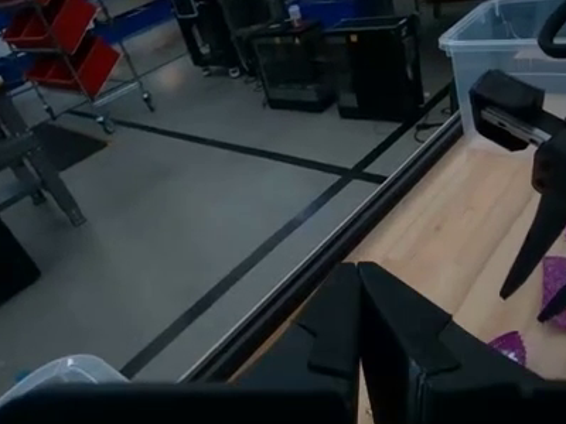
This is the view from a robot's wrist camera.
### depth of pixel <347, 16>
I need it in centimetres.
approximately 303.5 cm

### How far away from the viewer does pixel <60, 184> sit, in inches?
approximately 98.8 in

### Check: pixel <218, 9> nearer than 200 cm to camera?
nope

